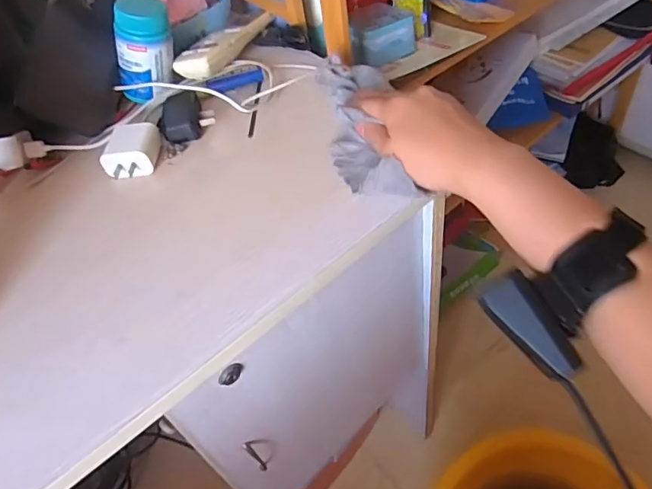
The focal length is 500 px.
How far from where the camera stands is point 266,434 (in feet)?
1.72

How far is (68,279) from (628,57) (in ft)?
3.73

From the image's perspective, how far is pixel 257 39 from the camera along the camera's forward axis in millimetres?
570

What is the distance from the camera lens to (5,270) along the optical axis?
1.338 ft

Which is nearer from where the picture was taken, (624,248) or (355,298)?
(624,248)

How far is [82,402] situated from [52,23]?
1.106ft

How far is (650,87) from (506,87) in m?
0.50

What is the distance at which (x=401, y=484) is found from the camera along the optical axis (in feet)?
3.04

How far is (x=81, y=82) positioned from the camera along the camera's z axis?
0.48 m

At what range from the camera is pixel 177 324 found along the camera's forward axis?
1.173 ft

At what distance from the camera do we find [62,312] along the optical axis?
1.243ft

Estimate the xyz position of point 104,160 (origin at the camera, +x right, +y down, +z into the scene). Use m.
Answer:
(-0.192, -0.074, 0.442)

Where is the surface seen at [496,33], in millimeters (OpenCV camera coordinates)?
(234, -289, 658)

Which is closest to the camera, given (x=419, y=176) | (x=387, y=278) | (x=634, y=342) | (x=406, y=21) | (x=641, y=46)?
(x=634, y=342)

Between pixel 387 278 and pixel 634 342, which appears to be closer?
pixel 634 342

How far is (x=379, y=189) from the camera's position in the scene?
38.9cm

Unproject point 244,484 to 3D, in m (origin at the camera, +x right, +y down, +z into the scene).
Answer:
(-0.085, 0.254, 0.559)

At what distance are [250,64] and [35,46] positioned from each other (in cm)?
19.3

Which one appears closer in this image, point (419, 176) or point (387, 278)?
point (419, 176)

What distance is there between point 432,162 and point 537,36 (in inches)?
31.17

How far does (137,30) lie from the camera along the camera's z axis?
466 mm

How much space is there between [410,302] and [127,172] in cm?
34.5

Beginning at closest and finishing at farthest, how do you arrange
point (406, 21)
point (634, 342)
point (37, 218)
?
point (634, 342), point (37, 218), point (406, 21)
